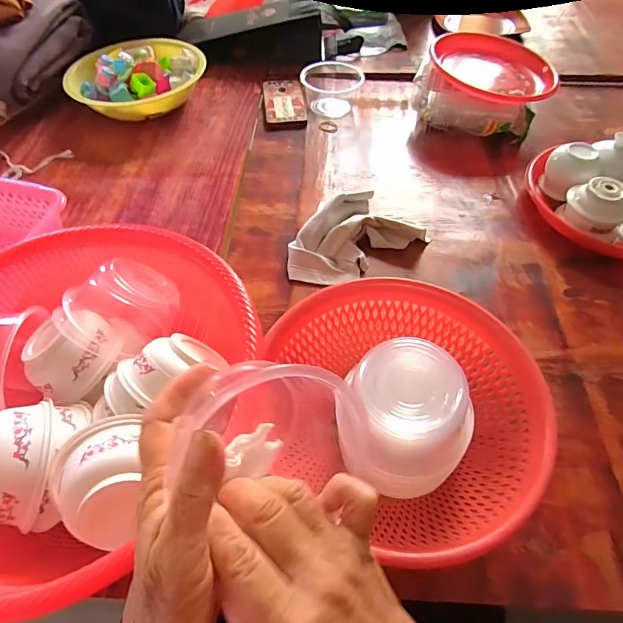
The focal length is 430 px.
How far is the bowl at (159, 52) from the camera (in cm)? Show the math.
Opposite edges: (65, 93), (205, 56)
True size ≈ 27.5 cm
Size in the image = √((205 − 65)² + (93 − 56)²) = 145 px
Depth = focal length × true size / size in the image = 430 × 27.5 / 145 = 81.6 cm
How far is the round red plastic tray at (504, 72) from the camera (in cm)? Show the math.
Opposite edges: (429, 52), (559, 84)
True size ≈ 23.9 cm
Size in the image = √((559 − 429)² + (84 − 52)²) = 134 px
Depth = focal length × true size / size in the image = 430 × 23.9 / 134 = 76.7 cm
